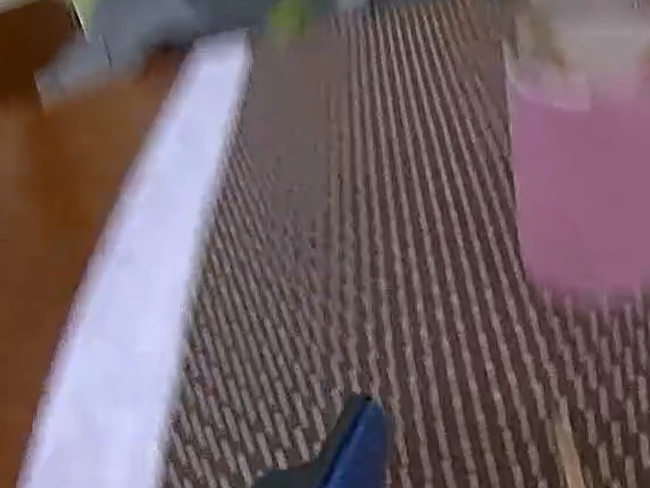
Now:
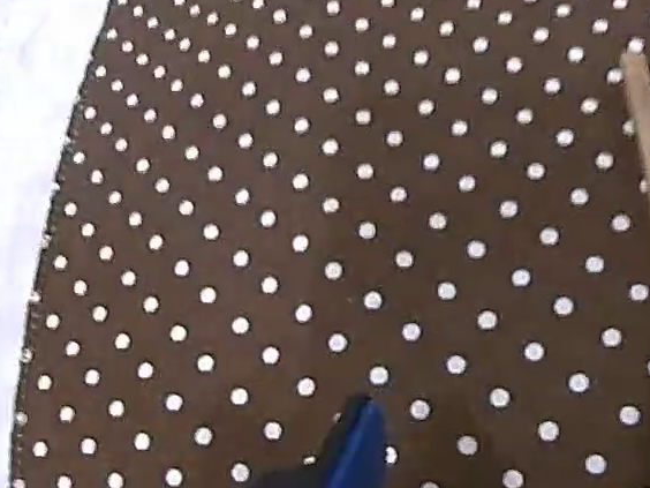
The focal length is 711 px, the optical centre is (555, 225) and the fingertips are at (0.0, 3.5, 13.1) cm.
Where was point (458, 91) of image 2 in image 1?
[443, 437]
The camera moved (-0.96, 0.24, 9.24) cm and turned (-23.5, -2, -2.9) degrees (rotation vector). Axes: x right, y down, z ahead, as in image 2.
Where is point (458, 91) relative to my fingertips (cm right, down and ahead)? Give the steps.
In image 1: (443, 437)
Lens distortion: too large to triangulate
Estimated depth ≈ 17.3 cm
Right of the camera = (x - centre x) × depth / focal length = (458 - 555) × 17.3 / 711 = -2.4 cm
Down from the camera = (y - centre y) × depth / focal length = (91 - 225) × 17.3 / 711 = -3.3 cm
From the fingertips = (right, down, depth) - fingertips = (-2.4, -3.3, 17.3) - (0.0, 3.5, 13.1) = (-2.4, -6.8, 4.2) cm
Would the fingertips close on that exact spot? no
